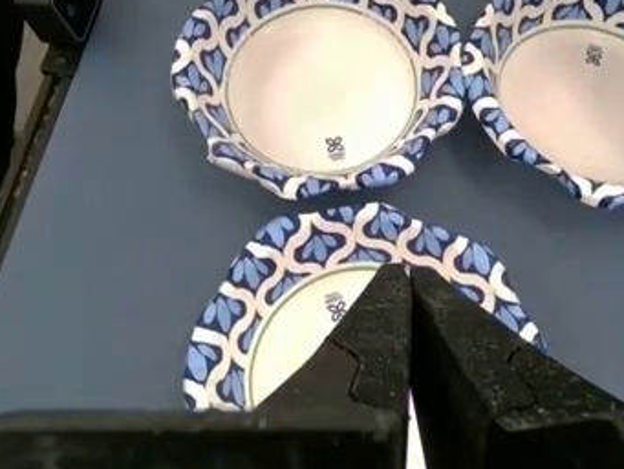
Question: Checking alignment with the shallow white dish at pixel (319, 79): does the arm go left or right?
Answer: Left.

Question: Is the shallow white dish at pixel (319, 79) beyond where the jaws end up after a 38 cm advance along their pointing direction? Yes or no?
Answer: No.

